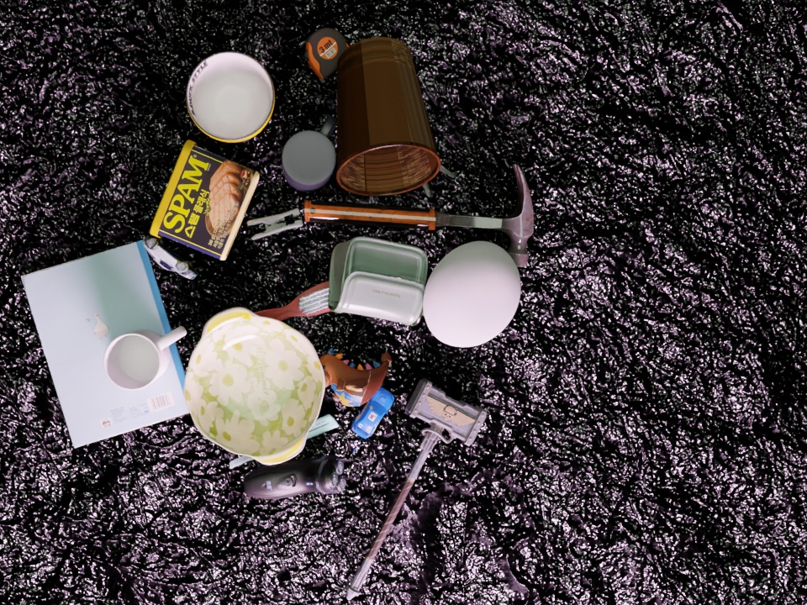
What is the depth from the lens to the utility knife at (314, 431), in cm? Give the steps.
Edges: (231, 469), (335, 419)
Physical span parallel to the image plane ≈ 16.3 cm
Apparent span = √((335 - 231)² + (469 - 419)²) = 115 px
Focal length ≈ 770 px
Distance = focal length × physical span / apparent span = 770 × 16.3 / 115 = 109.1 cm
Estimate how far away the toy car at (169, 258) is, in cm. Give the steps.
Edges: (143, 239), (193, 279)
Physical span parallel to the image plane ≈ 8.8 cm
Apparent span = √((193 - 143)² + (279 - 239)²) = 64 px
Distance = focal length × physical span / apparent span = 770 × 8.8 / 64 = 105.9 cm
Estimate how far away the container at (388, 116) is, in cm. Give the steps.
Edges: (388, 37), (388, 195)
Physical span parallel to the image plane ≈ 20.6 cm
Apparent span = 195 - 37 = 158 px
Distance = focal length × physical span / apparent span = 770 × 20.6 / 158 = 100.4 cm
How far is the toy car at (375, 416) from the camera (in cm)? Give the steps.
Edges: (388, 390), (357, 435)
Physical span parallel to the image plane ≈ 7.5 cm
Apparent span = √((388 - 357)² + (435 - 390)²) = 55 px
Distance = focal length × physical span / apparent span = 770 × 7.5 / 55 = 105.0 cm
